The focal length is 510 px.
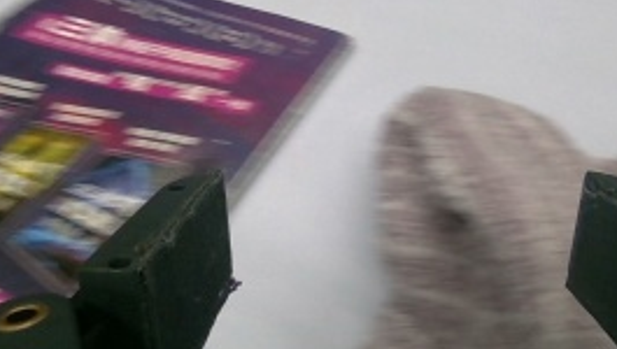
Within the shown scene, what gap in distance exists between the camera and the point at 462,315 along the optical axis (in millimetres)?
179

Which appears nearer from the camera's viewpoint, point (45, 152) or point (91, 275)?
point (91, 275)

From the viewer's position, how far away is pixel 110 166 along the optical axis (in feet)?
0.766

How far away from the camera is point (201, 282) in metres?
0.089

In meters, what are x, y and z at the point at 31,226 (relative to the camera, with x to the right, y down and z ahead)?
(-0.111, 0.021, 0.215)

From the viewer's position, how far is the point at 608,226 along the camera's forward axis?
8.5cm

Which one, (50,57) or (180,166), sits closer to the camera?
(180,166)

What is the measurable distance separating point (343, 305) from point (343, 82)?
128 millimetres

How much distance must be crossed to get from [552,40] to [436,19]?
6.9 cm

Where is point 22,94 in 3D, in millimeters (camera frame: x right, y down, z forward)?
(-143, -40, 270)

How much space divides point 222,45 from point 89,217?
0.397 feet

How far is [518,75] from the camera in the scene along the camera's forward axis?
26.5cm

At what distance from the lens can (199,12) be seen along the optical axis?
30.7cm

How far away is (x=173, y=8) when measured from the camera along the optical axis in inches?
12.21

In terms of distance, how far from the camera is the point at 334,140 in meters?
0.243

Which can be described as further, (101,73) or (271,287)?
(101,73)

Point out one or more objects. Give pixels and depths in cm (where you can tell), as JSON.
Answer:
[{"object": "book", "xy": [66, 140], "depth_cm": 24.6}, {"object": "cloth", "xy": [497, 196]}]

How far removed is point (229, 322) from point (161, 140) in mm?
95
